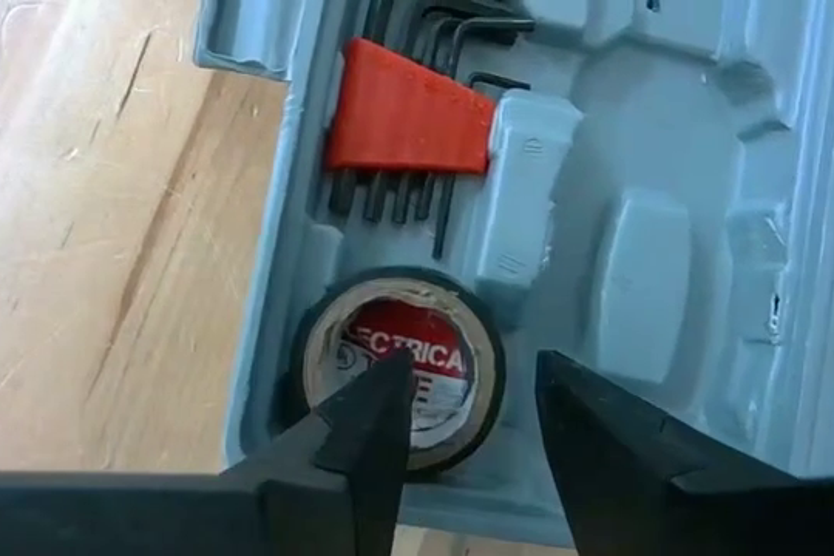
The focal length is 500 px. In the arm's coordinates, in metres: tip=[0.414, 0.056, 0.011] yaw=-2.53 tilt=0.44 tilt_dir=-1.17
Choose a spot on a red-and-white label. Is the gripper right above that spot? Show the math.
Red-and-white label: pixel (419, 329)
Spot straight below the gripper: (471, 369)
Error right in the picture ~ -0.012 m
Error up in the picture ~ 0.009 m
Picture right, in the arm's axes = (cos(yaw), sin(yaw)) = (cos(-2.53), sin(-2.53)) = (-0.819, -0.574)
Picture up, in the arm's axes = (-sin(yaw), cos(yaw)) = (0.574, -0.819)
Move = error right * picture right + error up * picture up = -0.012 * (-0.819, -0.574) + 0.009 * (0.574, -0.819) = (0.015, 0.000) m
Goal = tip + move = (0.414, 0.056) + (0.015, 0.000) = (0.429, 0.056) m
Length of the move = sqrt(0.015**2 + 0.000**2) = 0.015 m
Lined up (within 0.02 m)? 0.015 < 0.02, so yes
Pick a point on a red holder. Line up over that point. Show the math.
Red holder: pixel (410, 111)
Spot straight below the gripper: (471, 369)
Error right in the picture ~ -0.014 m
Error up in the picture ~ 0.055 m
Picture right, in the arm's axes = (cos(yaw), sin(yaw)) = (cos(-2.53), sin(-2.53)) = (-0.819, -0.574)
Picture up, in the arm's axes = (-sin(yaw), cos(yaw)) = (0.574, -0.819)
Move = error right * picture right + error up * picture up = -0.014 * (-0.819, -0.574) + 0.055 * (0.574, -0.819) = (0.043, -0.037) m
Goal = tip + move = (0.414, 0.056) + (0.043, -0.037) = (0.457, 0.019) m
Length of the move = sqrt(0.043**2 + (-0.037)**2) = 0.057 m
Lined up before the move (within 0.02 m)? 0.057 >= 0.02, so no
